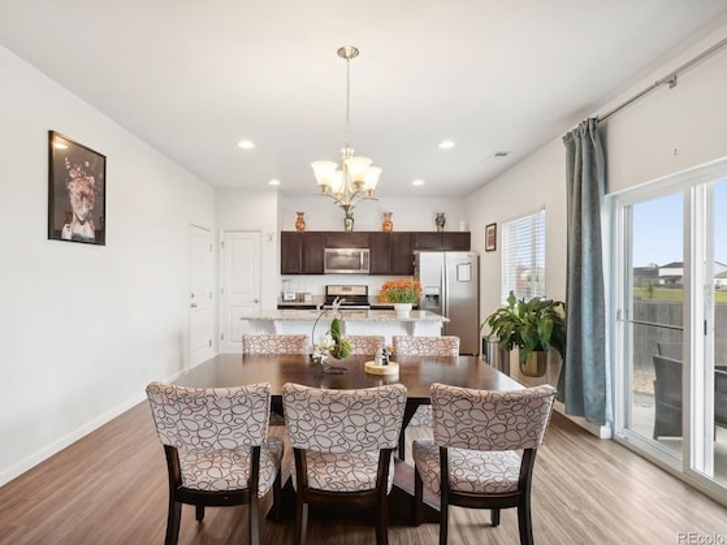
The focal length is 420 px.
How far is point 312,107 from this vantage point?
3.33 metres

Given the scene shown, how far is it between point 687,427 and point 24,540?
377cm

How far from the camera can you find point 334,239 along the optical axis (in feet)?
22.5

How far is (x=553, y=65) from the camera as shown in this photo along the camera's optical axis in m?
2.72

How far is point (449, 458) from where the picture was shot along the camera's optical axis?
193 centimetres

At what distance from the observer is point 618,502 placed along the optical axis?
2463 mm

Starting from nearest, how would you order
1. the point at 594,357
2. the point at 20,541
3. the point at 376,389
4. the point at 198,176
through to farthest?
the point at 376,389 → the point at 20,541 → the point at 594,357 → the point at 198,176

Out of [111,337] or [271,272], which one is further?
[271,272]

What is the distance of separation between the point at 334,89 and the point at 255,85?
56cm

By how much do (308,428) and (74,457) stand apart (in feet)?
7.55

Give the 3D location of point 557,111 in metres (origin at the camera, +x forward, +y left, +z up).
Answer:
(3.47, -1.55, 1.29)

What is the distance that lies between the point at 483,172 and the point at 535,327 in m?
2.45

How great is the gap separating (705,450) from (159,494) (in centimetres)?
330

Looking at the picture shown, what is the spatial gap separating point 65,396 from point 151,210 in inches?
80.1

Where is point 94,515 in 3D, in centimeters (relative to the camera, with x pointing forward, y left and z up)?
(221, 145, -130)

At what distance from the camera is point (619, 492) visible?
2578 millimetres

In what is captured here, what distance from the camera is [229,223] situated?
251 inches

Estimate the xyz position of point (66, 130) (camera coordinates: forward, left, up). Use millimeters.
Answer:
(3020, 2186, 1044)

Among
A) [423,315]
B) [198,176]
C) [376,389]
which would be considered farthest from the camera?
[198,176]

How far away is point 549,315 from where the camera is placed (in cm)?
386

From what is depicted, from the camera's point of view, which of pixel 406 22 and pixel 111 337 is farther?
pixel 111 337

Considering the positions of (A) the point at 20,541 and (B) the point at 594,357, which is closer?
(A) the point at 20,541

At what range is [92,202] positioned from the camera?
3.30 meters
